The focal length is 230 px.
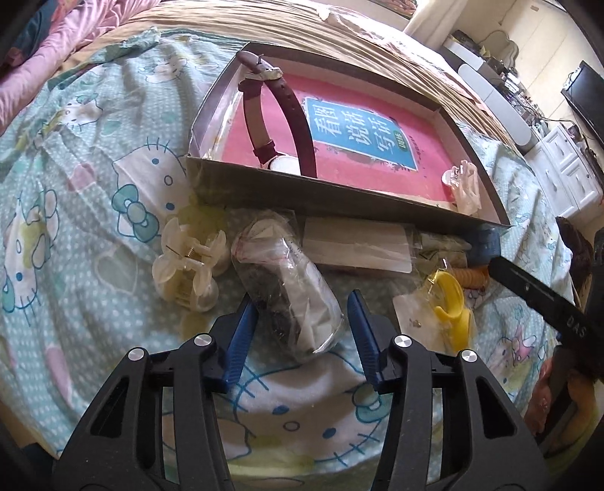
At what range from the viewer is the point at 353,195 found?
0.128 m

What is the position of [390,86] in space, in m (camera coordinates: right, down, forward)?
(0.127, -0.219, 0.259)

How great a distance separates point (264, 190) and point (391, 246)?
8.6cm

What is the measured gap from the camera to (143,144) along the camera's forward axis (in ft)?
0.469

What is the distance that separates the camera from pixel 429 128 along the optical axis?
285 millimetres

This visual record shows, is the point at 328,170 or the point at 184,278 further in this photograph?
the point at 328,170

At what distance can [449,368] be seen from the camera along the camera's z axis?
6.0cm

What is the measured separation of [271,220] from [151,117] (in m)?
0.161

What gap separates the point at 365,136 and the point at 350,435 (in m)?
0.248

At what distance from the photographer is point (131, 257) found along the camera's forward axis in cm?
10.6

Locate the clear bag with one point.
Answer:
(291, 291)

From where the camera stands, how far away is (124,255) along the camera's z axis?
0.104 meters

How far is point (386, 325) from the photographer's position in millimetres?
87

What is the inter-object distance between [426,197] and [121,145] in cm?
27.9

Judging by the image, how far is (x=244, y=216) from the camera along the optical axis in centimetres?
14.1

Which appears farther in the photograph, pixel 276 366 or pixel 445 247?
pixel 445 247

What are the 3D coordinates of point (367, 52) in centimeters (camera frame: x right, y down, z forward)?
(16.5, -46.8, 41.8)

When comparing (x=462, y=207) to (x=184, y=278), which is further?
(x=462, y=207)
